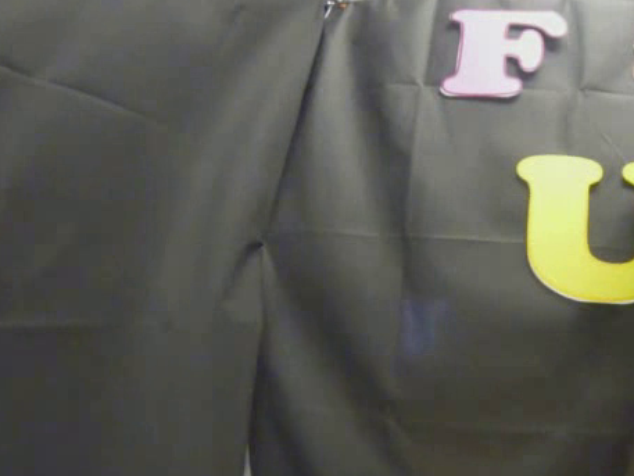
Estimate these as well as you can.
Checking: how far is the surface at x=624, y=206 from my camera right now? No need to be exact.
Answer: 27 in
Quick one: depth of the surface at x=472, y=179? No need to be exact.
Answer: 33 in
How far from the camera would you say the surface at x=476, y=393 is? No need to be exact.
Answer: 28 in
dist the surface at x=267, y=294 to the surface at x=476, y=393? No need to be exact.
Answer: 19 in
